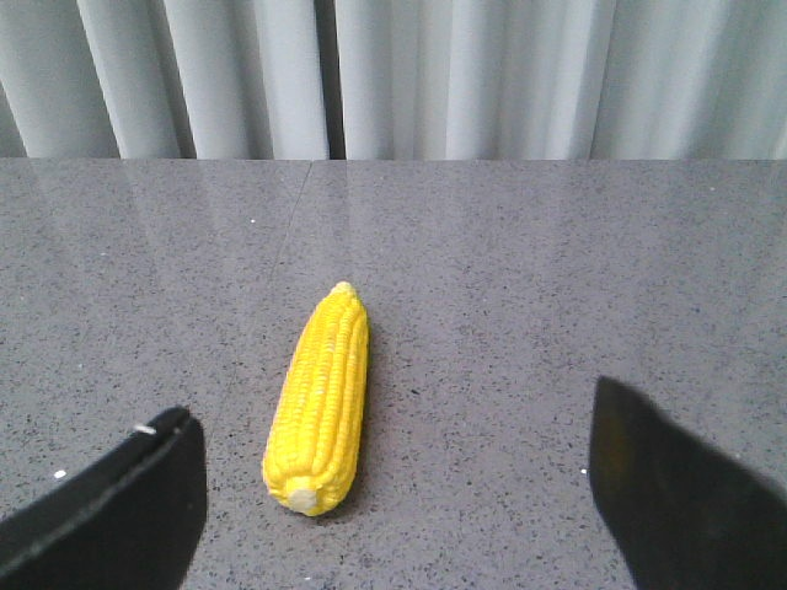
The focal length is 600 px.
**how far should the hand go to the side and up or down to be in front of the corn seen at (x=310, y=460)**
Move 1.7 inches to the left and 4.6 inches down.

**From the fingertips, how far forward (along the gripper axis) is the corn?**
I'd say 5.9 inches.

